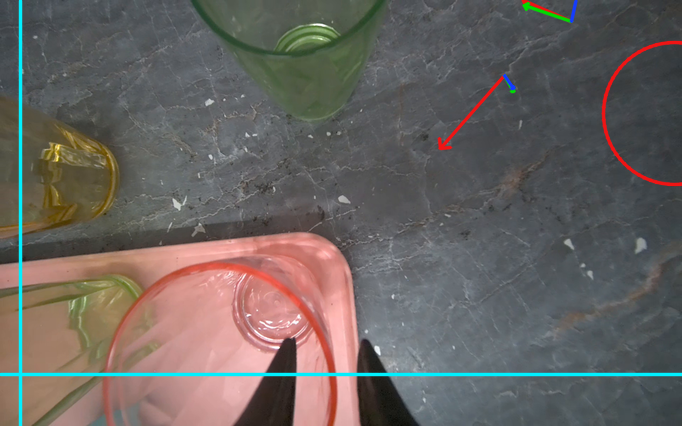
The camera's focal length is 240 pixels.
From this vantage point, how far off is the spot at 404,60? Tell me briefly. From where the picture was taken, the spot at 404,60 is about 6.8 inches away.
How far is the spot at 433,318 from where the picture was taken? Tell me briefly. From where the picture was taken, the spot at 433,318 is about 6.8 inches away.
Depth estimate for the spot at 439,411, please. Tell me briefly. The distance between the lens and the spot at 439,411 is 6.8 inches.
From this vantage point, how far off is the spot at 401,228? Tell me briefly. The spot at 401,228 lies at roughly 6.8 inches from the camera.
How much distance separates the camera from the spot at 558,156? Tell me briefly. Along the camera's viewing axis, the spot at 558,156 is 6.6 inches out.
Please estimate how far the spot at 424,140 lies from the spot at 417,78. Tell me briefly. The spot at 417,78 lies at a distance from the spot at 424,140 of about 1.7 inches.
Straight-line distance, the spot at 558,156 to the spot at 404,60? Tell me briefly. The spot at 558,156 and the spot at 404,60 are 5.0 inches apart.
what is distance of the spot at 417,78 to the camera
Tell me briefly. The spot at 417,78 has a depth from the camera of 6.8 inches.
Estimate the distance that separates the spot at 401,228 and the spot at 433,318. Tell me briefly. Taking depth into account, the spot at 401,228 and the spot at 433,318 are 2.6 inches apart.
